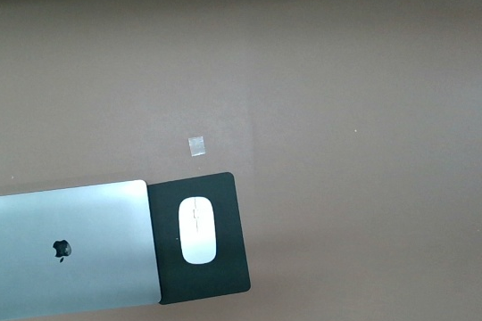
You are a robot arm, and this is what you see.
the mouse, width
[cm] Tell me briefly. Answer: 6.0 cm, roughly.
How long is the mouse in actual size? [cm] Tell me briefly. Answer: About 11.5 cm, I think.
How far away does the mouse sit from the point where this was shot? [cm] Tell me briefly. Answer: 58.3 cm or so.
